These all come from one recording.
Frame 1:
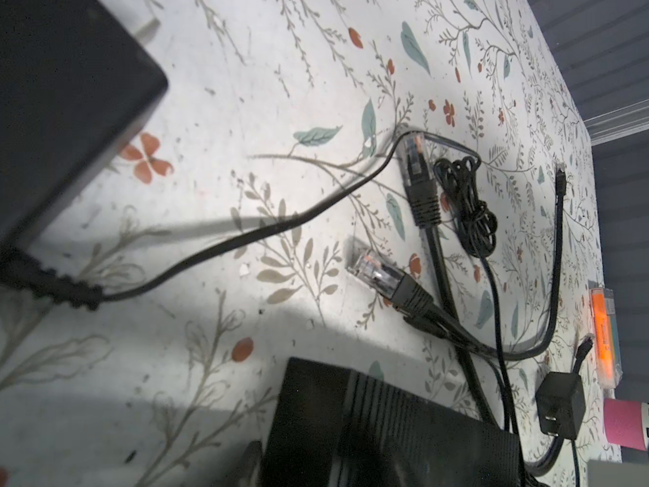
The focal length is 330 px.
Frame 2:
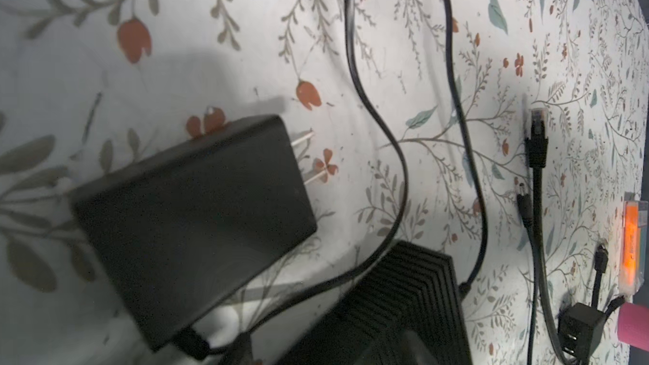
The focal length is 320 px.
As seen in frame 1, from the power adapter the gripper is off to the left.
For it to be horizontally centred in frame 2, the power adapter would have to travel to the right.
